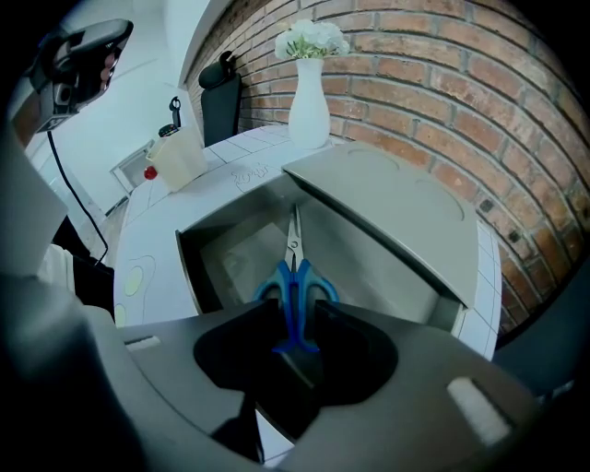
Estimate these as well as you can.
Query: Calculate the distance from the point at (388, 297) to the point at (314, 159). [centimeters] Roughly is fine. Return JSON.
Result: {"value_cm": 18}
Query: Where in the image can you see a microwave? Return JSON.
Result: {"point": null}
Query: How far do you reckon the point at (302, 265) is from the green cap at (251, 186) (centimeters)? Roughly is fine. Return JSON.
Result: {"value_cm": null}
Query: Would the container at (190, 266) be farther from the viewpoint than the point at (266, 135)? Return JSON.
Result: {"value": false}
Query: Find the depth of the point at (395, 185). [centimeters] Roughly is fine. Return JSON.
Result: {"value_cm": 14}
